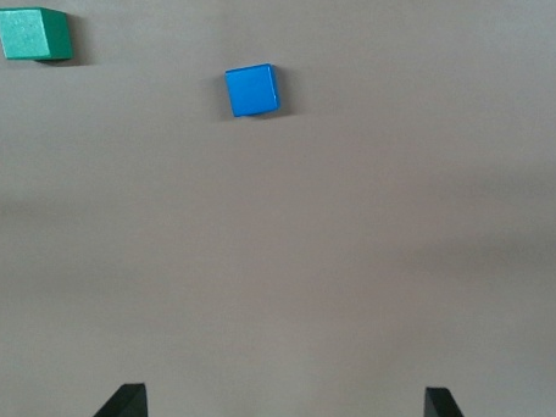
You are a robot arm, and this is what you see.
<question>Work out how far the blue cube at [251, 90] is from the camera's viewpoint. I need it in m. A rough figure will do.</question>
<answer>0.53 m</answer>
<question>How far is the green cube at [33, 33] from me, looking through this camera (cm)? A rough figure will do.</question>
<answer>52 cm</answer>
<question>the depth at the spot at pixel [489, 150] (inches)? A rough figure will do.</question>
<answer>22 in</answer>
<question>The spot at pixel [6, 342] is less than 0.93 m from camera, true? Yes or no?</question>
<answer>yes</answer>
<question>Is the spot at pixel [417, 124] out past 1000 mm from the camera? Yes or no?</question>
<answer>no</answer>
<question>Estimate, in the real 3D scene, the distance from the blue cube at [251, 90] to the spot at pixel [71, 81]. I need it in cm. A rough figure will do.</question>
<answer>22 cm</answer>
